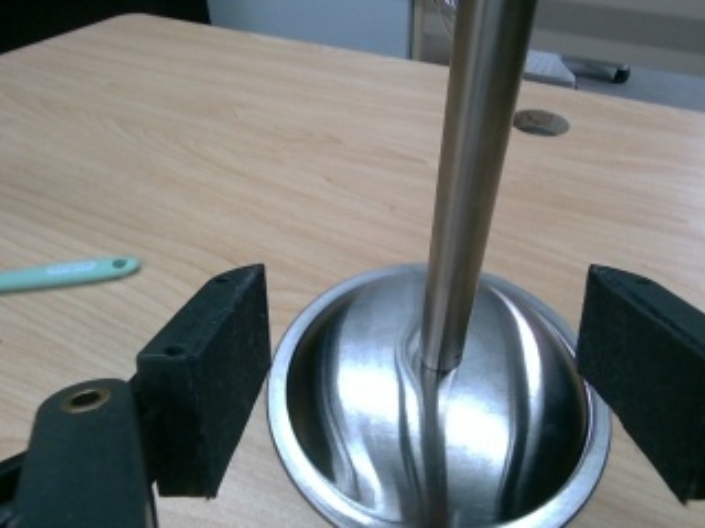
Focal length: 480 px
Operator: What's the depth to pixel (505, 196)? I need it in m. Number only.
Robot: 0.312
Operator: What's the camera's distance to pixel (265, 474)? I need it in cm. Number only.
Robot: 18.4
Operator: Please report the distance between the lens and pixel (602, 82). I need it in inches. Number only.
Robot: 71.3
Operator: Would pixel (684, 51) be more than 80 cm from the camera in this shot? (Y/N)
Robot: Y
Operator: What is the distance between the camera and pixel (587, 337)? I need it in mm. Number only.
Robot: 93
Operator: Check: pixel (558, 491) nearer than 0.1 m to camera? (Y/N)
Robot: N
